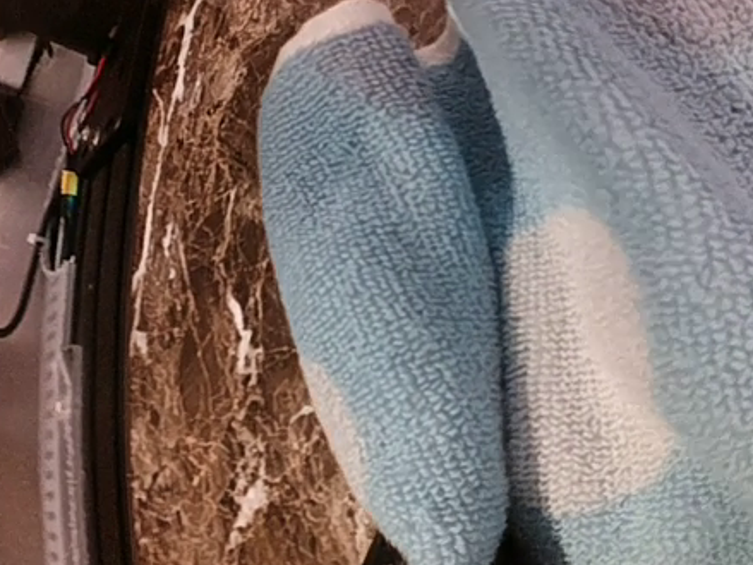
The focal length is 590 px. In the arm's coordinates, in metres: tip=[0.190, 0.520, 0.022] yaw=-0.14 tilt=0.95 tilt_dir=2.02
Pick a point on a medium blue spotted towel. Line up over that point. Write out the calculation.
Medium blue spotted towel: at (638, 255)
Spot straight below the gripper: (478, 527)
Error right in the picture ≈ 0.042 m
Error up in the picture ≈ 0.041 m
Picture right, in the arm's axes = (cos(yaw), sin(yaw)) = (cos(-0.14), sin(-0.14)) = (0.990, -0.140)
Picture up, in the arm's axes = (-sin(yaw), cos(yaw)) = (0.140, 0.990)
Move = error right × picture right + error up × picture up = 0.042 × (0.990, -0.140) + 0.041 × (0.140, 0.990) = (0.047, 0.035) m
New position = tip + move = (0.190, 0.520) + (0.047, 0.035) = (0.237, 0.555) m
Distance to move = √(0.047² + 0.035²) = 0.059 m
Lined up to begin with (within 0.02 m)? 0.059 ≥ 0.02, so no
